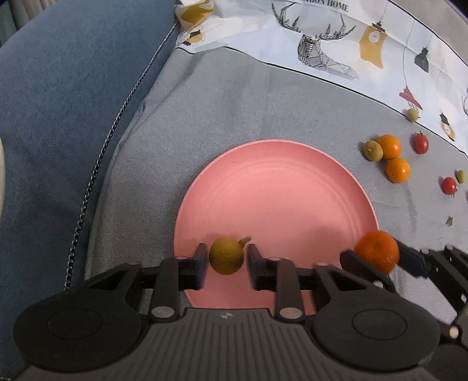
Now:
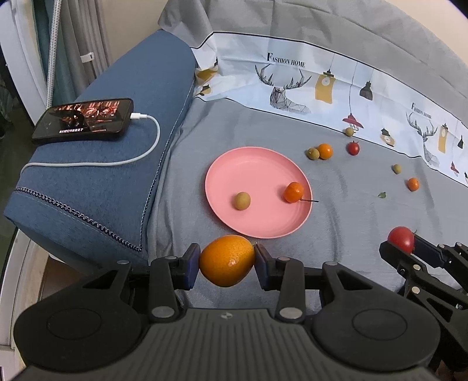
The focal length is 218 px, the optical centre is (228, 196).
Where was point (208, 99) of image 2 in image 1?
[196, 50]
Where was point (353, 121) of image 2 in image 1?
[411, 98]
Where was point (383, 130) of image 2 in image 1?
[442, 116]
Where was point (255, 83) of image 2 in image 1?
[273, 28]
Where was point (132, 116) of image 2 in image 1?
out of view
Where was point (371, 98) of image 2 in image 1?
[426, 70]
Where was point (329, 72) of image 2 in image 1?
[379, 25]
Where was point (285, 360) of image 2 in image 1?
on the gripper
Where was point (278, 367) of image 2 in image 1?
on the gripper
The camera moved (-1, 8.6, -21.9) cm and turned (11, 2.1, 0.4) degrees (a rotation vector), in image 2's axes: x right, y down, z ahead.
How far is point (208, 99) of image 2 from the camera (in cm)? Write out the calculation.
Same point in image 1: (196, 50)
Lens distortion: too large to triangulate
Depth ≈ 55.9 cm
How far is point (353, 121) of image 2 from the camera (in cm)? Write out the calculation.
Same point in image 1: (411, 98)
Lens distortion: too large to triangulate
Depth ≈ 58.5 cm
